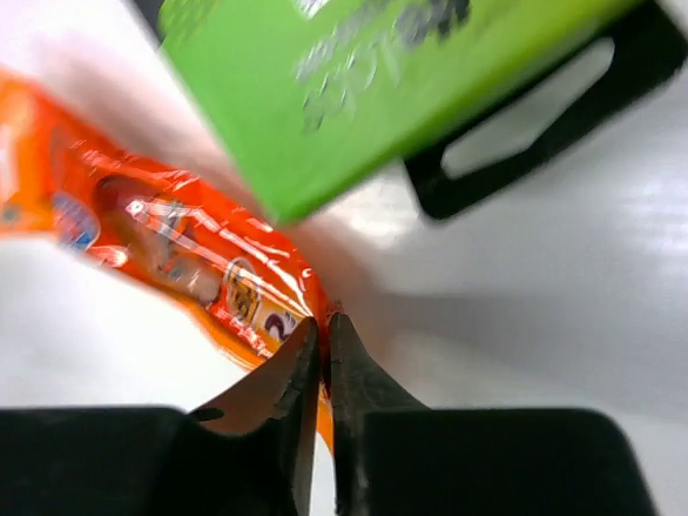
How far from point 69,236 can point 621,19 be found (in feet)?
0.570

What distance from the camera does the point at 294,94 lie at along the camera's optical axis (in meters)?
0.083

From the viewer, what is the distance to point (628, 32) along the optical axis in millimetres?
71

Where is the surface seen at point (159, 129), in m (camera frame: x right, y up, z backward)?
(-0.071, 0.049, -0.178)

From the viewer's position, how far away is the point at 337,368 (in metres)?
0.097

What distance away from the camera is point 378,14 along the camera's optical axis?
0.072 meters

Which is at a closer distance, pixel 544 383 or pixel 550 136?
pixel 550 136

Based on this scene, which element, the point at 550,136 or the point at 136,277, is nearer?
the point at 550,136

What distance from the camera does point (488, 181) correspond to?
0.295 feet

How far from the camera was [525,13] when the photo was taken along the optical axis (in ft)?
0.208

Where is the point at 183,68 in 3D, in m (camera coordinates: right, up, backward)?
(-0.031, 0.037, -0.090)

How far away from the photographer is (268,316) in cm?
16.0

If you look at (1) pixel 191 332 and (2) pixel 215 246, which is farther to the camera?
(1) pixel 191 332

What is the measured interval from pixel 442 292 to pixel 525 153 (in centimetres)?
6.8

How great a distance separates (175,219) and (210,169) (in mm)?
23

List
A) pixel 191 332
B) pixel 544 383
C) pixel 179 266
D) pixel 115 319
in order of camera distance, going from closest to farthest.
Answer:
pixel 544 383, pixel 179 266, pixel 191 332, pixel 115 319

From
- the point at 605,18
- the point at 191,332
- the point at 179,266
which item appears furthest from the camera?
the point at 191,332

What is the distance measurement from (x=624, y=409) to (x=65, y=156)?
7.83 inches

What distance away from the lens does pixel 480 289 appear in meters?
0.140

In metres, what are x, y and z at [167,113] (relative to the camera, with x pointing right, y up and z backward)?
(-0.066, 0.054, -0.172)

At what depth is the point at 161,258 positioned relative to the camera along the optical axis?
0.171 m

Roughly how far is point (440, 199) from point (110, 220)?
0.131 metres

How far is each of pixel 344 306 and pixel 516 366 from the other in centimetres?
6.0
